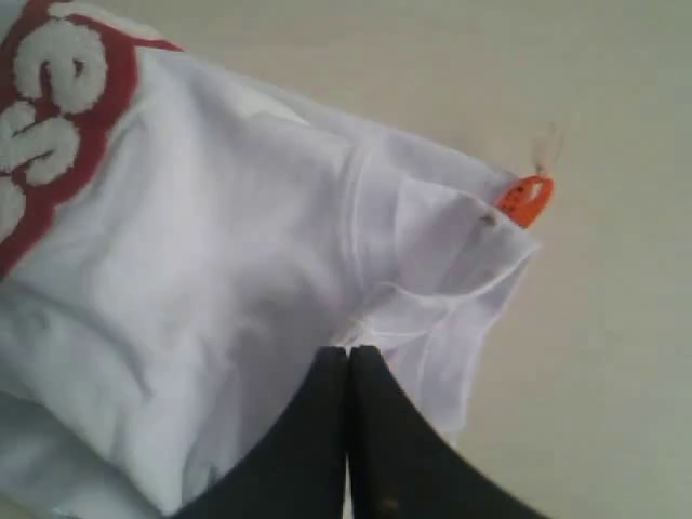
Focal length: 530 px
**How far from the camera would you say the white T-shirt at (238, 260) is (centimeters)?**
Somewhere near 24.8 cm.

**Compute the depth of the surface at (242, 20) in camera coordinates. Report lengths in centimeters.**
I'd say 29.7 cm.

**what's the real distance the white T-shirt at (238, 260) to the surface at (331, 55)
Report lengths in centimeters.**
That's roughly 12.5 cm.

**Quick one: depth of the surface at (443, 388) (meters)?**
0.235 m or so.

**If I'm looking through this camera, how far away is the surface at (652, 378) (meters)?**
I'd estimate 0.239 m.

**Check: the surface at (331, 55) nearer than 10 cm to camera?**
No.

